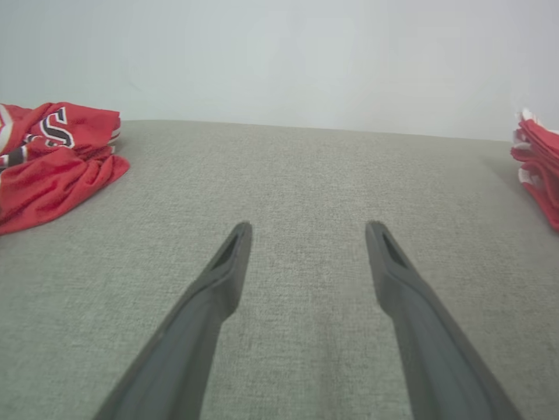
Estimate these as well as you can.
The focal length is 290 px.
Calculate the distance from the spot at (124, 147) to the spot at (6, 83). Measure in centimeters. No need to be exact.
47 cm
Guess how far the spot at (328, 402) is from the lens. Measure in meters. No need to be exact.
0.13 m
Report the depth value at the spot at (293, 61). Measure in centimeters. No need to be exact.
52 cm
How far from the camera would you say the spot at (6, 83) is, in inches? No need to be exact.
23 in
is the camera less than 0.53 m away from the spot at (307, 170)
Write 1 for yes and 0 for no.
1
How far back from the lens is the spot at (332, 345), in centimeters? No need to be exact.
15 cm
